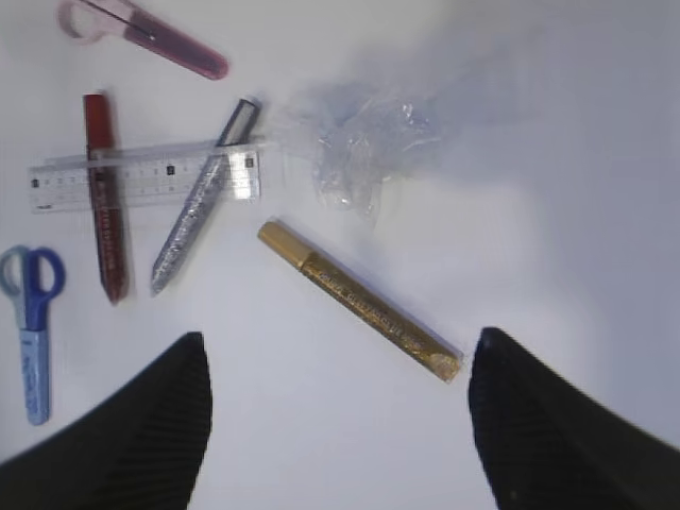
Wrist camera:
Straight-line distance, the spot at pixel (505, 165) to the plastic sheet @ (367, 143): 7.2 centimetres.
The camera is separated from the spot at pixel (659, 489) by 6.2 centimetres.
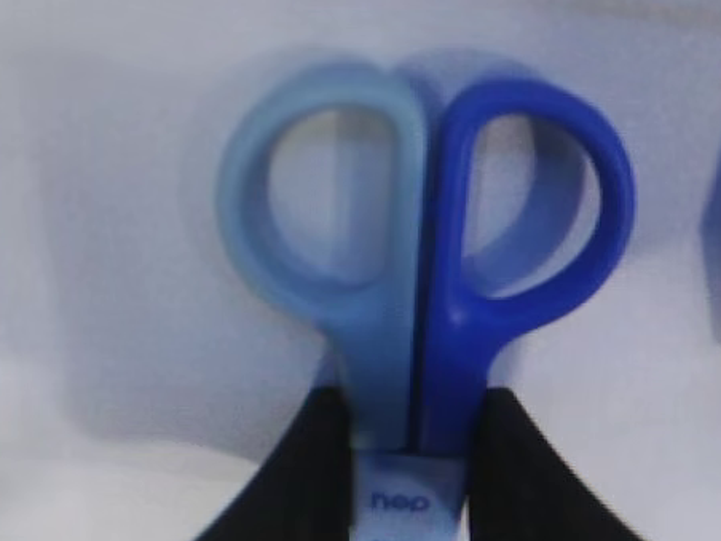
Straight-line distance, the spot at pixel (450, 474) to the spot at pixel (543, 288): 3.1 centimetres.
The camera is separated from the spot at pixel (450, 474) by 11.2 centimetres.
